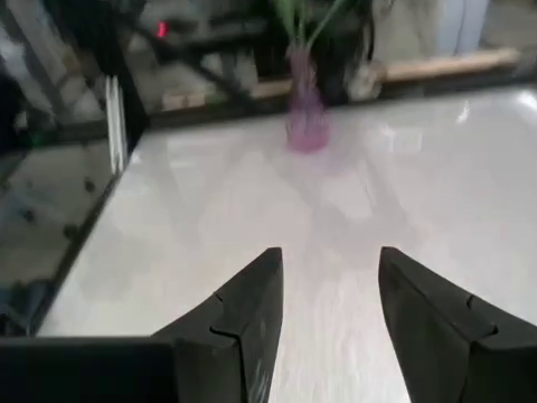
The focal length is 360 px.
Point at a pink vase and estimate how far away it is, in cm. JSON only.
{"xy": [308, 124], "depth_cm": 55.0}
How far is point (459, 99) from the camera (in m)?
0.67
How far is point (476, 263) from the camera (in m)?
0.38
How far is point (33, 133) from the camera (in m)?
0.69
